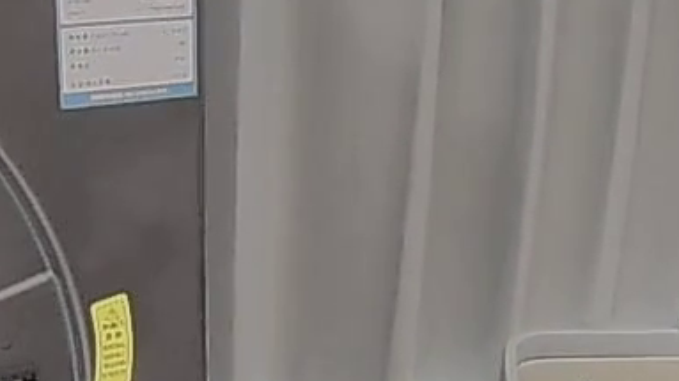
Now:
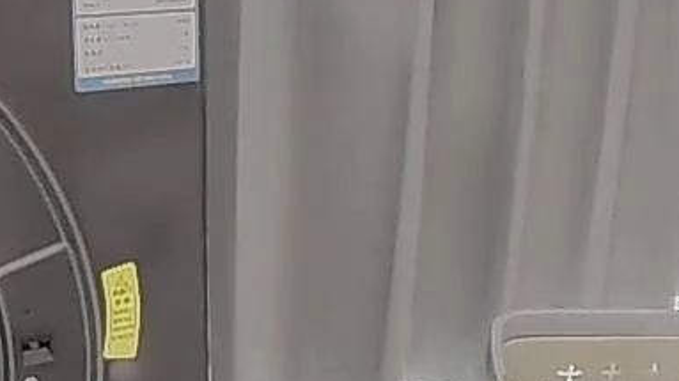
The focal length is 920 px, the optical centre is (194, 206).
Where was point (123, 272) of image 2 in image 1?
[113, 304]
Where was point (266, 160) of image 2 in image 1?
[267, 170]
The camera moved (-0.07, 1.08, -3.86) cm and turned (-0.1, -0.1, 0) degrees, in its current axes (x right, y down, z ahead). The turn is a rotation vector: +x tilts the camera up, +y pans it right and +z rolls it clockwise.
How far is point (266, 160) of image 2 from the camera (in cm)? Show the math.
In image 1: (267, 170)
Lens distortion: small
Without the rotation = (267, 170) rotated by (0.1, 0.1, 0) degrees = (269, 168)
Shift in y = 168 - 160 = 8 px, too small to triangulate
Depth by eye: about 104.8 cm
